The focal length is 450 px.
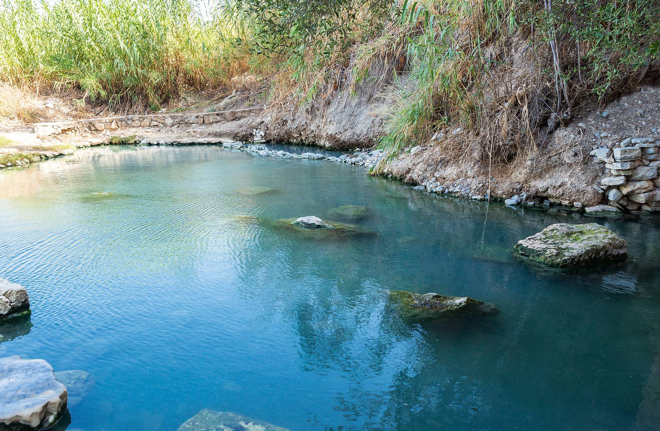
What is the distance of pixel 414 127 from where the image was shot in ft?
20.5

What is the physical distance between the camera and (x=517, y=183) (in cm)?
536

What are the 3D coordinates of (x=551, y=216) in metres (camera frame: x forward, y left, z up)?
(4.86, -2.37, -0.01)

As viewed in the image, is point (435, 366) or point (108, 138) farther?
point (108, 138)

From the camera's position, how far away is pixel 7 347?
2.62m

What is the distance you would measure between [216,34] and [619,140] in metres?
11.2

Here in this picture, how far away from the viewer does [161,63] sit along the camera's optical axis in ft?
43.2

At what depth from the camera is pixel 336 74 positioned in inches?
377

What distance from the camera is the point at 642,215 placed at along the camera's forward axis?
15.3ft

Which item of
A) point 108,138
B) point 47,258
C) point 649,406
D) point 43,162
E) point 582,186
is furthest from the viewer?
point 108,138

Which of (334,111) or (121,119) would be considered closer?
(334,111)

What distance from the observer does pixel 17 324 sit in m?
2.88

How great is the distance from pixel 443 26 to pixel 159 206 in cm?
384

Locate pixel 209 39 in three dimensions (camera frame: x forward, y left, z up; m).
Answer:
(13.09, 3.46, 5.09)

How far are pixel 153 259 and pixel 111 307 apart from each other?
0.85m

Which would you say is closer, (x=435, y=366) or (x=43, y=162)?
(x=435, y=366)

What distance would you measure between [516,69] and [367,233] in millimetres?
2973

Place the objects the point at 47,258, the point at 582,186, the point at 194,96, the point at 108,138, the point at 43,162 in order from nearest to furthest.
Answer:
the point at 47,258
the point at 582,186
the point at 43,162
the point at 108,138
the point at 194,96

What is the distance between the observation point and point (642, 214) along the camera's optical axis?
185 inches

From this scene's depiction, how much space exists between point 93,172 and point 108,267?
186 inches

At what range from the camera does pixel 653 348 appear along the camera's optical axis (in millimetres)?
2533

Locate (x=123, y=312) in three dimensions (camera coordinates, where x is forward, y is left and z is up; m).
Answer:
(3.03, 1.38, -0.65)

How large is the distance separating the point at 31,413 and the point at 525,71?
572 cm
